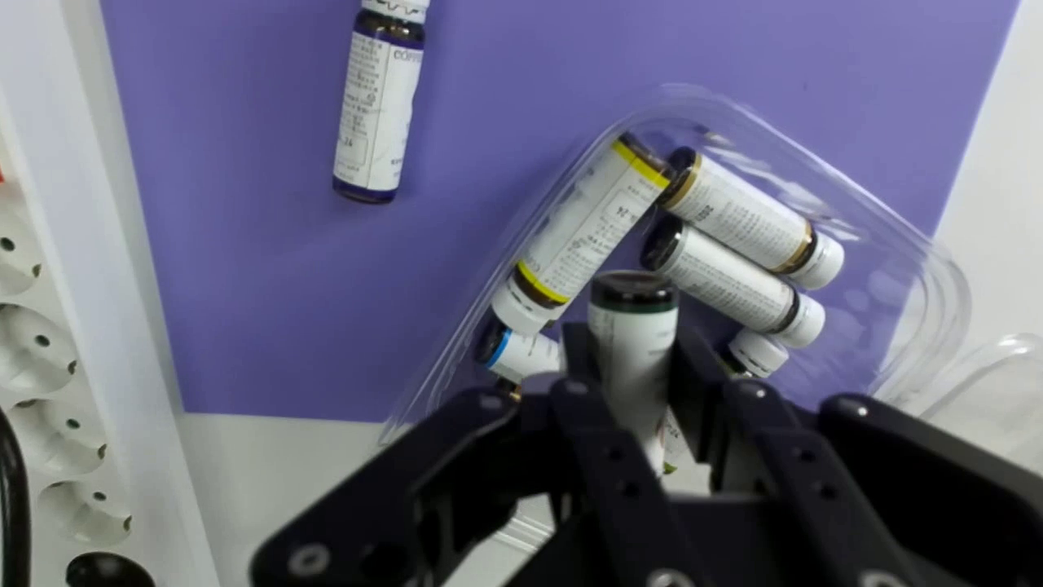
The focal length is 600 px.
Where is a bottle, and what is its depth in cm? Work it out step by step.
Position in the image: (385, 58)
Edge pixels: (344, 93), (411, 103)
Apparent size = sqrt((411 - 344)^2 + (103 - 93)^2) = 68 px
Physical size: about 2.3 cm
Depth = focal length * physical size / apparent size = 600 * 2.3 / 68 = 20.3 cm
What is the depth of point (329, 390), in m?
0.282
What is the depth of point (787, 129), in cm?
23.2
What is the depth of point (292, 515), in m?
0.318
